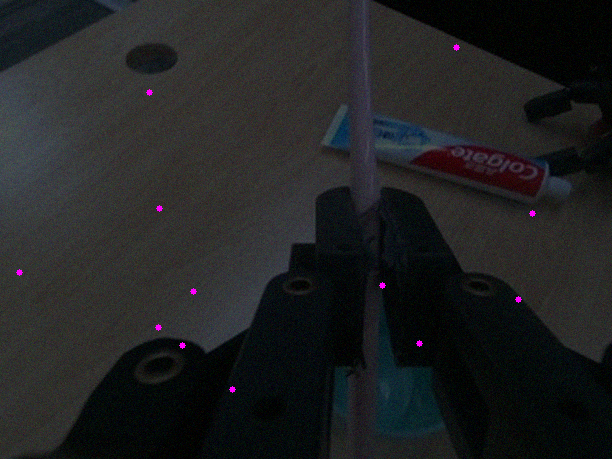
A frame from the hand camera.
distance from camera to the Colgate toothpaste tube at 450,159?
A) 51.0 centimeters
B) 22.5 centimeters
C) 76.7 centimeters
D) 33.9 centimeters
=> D
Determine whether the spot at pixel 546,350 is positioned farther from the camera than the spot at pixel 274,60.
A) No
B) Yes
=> A
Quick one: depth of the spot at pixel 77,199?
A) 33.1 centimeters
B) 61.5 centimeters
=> A
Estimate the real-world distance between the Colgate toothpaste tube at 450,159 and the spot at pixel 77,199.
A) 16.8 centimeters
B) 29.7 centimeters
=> B
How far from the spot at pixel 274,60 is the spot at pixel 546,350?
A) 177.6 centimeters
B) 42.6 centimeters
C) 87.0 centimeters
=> B
